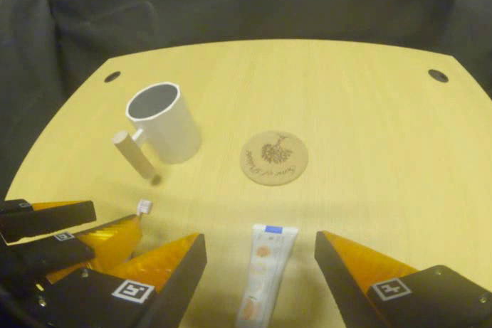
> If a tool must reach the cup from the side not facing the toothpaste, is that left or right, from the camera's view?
Left
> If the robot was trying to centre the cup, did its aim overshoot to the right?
Yes
